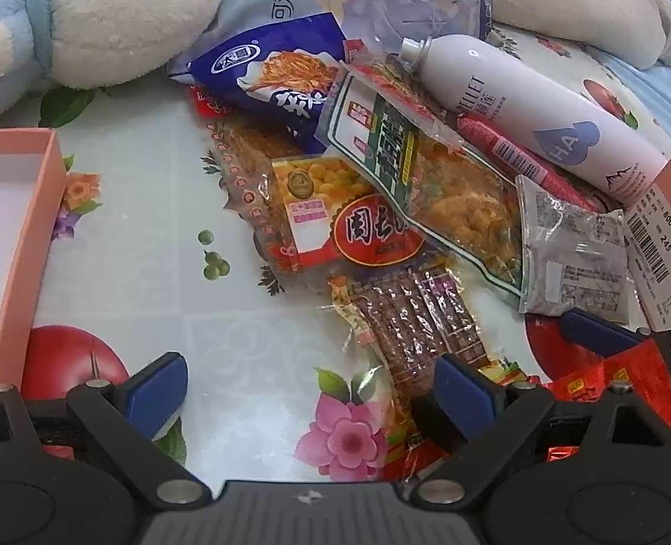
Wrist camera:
What depth would a depth sensor at the camera report for the brown strip pack located at x=420, y=323?
Approximately 19.3 centimeters.
Which is nearest the camera out of the blue pack located at x=278, y=80 and the red sausage located at x=509, y=151?
The blue pack is closer to the camera.
Point x=403, y=372 and the red sausage located at x=509, y=151: distance?
About 17.7 centimeters, straight-line.
Does the open pink box located at x=17, y=270 lie farther from the camera than the plush toy located at x=76, y=21? Return a boolean.
false
How far does the open pink box located at x=17, y=270 sit from the blue pack located at x=278, y=80?
About 16.6 centimeters.
Estimate the camera's range to point x=575, y=119.
I'd say 27.1 centimeters.
Which is further off, the red-label pack located at x=360, y=234 or the white spray bottle located at x=538, y=110?
Probably the white spray bottle.
How far back from the lens is the green-label pack located at x=408, y=157?
Depth: 21.9 centimeters.
